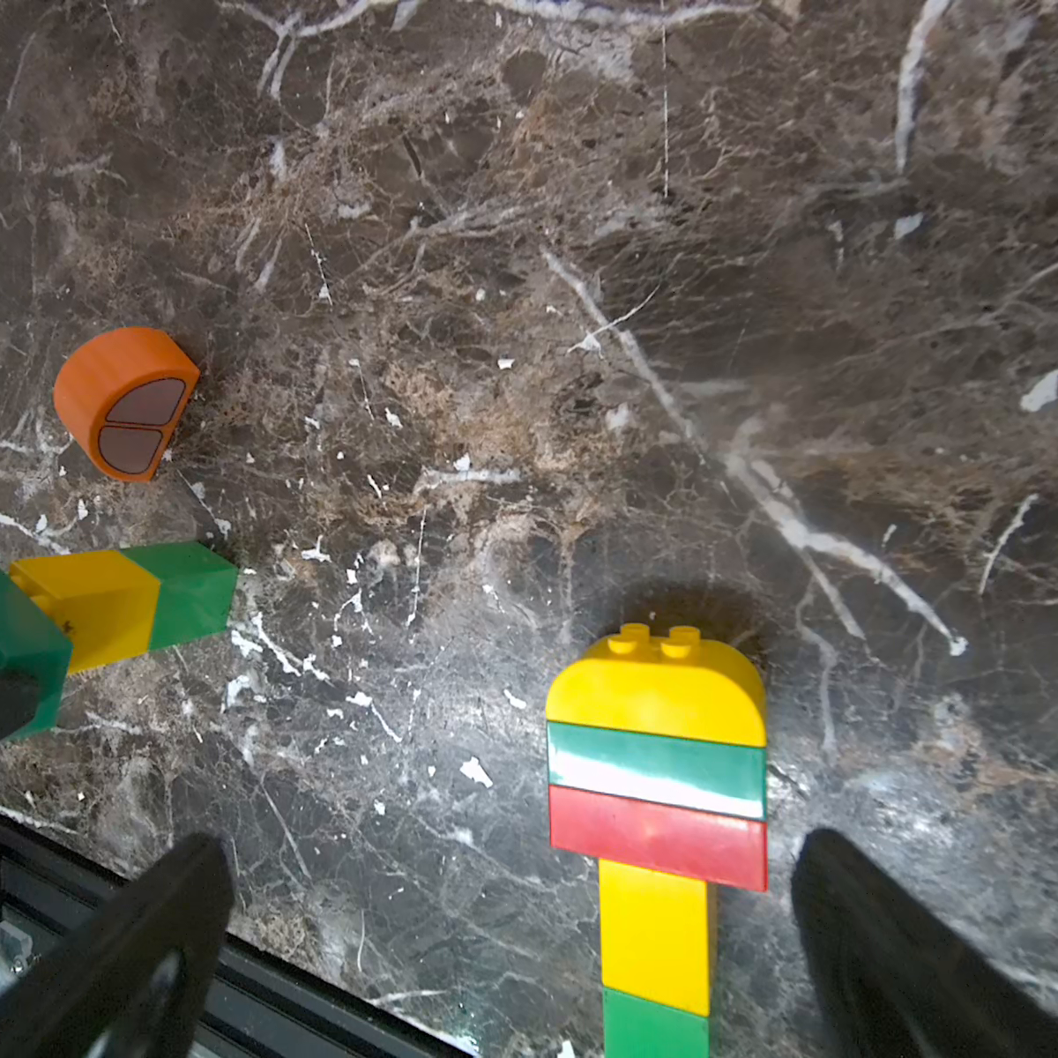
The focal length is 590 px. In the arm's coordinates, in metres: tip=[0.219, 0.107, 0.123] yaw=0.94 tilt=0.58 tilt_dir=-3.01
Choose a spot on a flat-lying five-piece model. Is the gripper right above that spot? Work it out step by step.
Flat-lying five-piece model: pixel (658, 778)
Spot straight below the gripper: (635, 697)
Error right in the image ≈ 0.007 m
Error up in the image ≈ -0.022 m
Image right, in the arm's axes = (cos(yaw), sin(yaw)) = (cos(0.94), sin(0.94)) = (0.590, 0.808)
Image up, in the arm's axes = (-sin(yaw), cos(yaw)) = (-0.808, 0.590)
Move = error right · image right + error up · image up = 0.007 · (0.590, 0.808) + (-0.022) · (-0.808, 0.590) = (0.022, -0.007) m
New position = tip + move = (0.219, 0.107) + (0.022, -0.007) = (0.241, 0.100) m
Distance to move = √(0.022² + (-0.007)²) = 0.023 m
Lined up (within 0.02 m)? 0.023 ≥ 0.02, so no
